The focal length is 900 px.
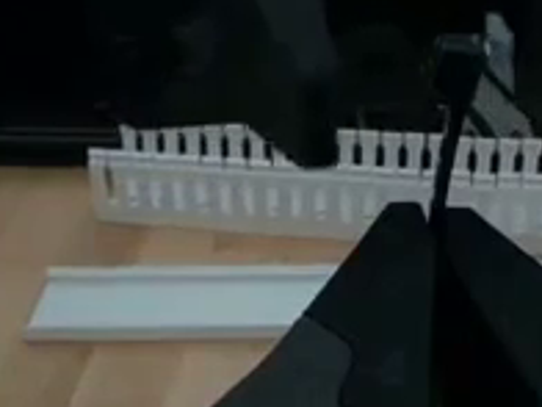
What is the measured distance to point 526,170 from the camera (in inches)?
19.87

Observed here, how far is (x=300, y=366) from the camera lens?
6.9 centimetres

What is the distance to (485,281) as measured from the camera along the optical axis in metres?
0.083

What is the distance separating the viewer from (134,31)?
0.157 meters

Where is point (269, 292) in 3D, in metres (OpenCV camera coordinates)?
(0.001, 0.045, 0.486)

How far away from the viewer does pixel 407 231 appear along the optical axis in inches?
3.79

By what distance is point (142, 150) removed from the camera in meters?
0.551

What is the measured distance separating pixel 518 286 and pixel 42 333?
414mm

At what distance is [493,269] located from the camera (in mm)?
85

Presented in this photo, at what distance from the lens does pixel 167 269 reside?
509mm

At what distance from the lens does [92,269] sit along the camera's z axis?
0.513m

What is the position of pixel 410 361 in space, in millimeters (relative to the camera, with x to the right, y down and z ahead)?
(11, 12, 70)

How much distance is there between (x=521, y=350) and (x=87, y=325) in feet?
1.377

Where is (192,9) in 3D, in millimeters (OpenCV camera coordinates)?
(-13, -33, 150)

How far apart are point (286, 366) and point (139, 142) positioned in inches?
19.86
